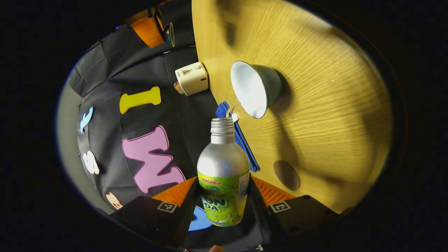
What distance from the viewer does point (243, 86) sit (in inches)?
4.95

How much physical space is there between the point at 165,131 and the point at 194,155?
8.70 inches

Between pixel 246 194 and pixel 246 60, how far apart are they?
22.1 centimetres

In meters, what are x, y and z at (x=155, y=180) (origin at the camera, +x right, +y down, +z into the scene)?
(-0.383, 0.314, 0.455)

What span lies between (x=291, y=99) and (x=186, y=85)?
59.6 cm

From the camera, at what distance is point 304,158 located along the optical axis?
0.120 meters

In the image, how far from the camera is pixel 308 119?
9.3cm

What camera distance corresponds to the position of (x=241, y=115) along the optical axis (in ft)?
1.044

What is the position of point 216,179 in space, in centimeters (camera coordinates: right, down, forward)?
(-0.9, 5.6, 9.9)

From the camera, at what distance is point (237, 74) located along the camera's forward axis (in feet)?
0.380

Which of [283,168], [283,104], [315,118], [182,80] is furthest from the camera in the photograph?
[182,80]

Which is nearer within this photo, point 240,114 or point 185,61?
point 240,114

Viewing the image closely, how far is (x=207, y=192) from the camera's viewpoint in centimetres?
10.5

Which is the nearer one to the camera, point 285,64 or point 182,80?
point 285,64

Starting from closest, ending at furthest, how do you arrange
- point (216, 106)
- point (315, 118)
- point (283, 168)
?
point (315, 118) → point (283, 168) → point (216, 106)

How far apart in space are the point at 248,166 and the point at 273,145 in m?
0.109

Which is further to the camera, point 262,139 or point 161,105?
point 161,105

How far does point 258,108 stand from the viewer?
118 millimetres

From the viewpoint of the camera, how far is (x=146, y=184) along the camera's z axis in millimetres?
431

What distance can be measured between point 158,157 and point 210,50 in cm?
60.2

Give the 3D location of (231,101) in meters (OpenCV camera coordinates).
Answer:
(0.018, -0.098, 0.350)

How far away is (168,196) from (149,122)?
2.077ft

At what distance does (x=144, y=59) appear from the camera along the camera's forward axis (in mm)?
611
